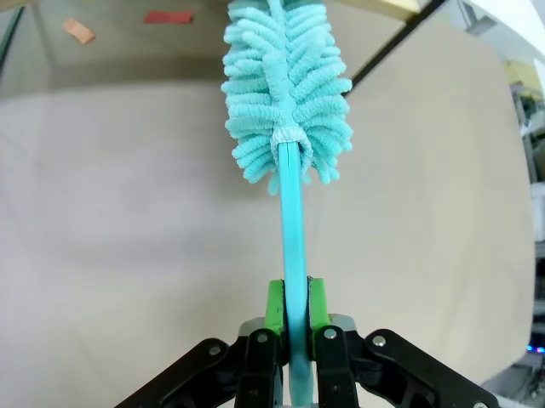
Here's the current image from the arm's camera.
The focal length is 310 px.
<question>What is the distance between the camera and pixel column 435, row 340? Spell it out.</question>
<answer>thirty-three centimetres</answer>
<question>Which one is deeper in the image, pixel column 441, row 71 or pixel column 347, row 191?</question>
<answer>pixel column 441, row 71</answer>
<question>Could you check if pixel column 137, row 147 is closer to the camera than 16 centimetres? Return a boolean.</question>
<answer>false</answer>
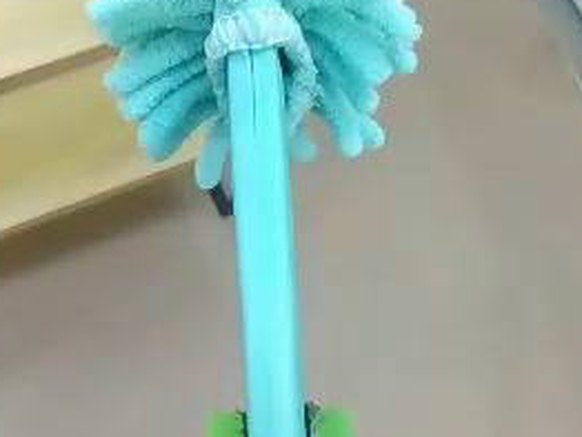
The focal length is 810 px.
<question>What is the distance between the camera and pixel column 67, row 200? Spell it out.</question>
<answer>forty-eight centimetres</answer>
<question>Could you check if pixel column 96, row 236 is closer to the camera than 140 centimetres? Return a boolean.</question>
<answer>true</answer>
